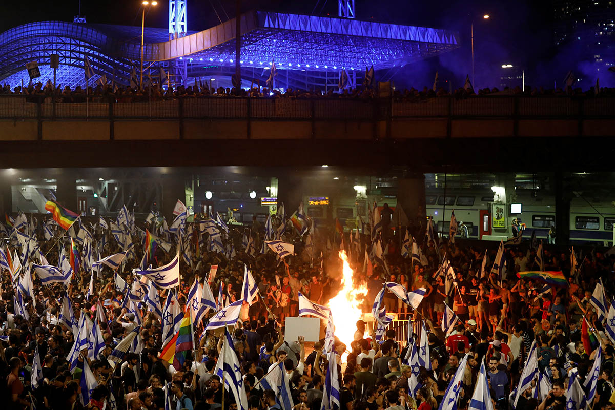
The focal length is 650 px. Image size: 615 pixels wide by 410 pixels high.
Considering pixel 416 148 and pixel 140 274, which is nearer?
pixel 140 274

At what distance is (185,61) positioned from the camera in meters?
66.7

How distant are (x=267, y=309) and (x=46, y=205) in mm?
13358

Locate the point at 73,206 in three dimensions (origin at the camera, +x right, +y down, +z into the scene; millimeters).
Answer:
(-15815, 87, 43750)

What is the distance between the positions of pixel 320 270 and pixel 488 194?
66.9 ft

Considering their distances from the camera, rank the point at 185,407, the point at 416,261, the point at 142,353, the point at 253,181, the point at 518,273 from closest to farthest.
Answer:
1. the point at 185,407
2. the point at 142,353
3. the point at 518,273
4. the point at 416,261
5. the point at 253,181

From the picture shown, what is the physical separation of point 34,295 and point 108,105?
12.8m

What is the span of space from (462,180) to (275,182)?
72.1 ft

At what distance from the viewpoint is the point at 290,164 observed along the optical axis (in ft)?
96.4

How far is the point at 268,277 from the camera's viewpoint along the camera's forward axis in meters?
18.9

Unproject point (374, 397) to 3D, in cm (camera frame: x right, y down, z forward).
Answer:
(93, 266, 891)

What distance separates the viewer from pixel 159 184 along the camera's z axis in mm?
55562

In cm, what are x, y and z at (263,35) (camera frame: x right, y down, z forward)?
(-357, -1384, 5272)

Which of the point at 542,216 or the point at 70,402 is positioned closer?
the point at 70,402

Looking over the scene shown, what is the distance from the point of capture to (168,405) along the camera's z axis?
8047mm

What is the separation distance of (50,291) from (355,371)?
35.4 ft

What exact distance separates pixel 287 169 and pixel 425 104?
13012 mm

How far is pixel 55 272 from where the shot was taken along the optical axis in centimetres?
1598

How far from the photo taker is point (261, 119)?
27.9 meters

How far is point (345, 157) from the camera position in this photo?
29453 millimetres

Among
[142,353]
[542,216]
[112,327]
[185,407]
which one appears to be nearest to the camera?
[185,407]

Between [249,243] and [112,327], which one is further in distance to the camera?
[249,243]

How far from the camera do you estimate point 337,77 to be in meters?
79.0
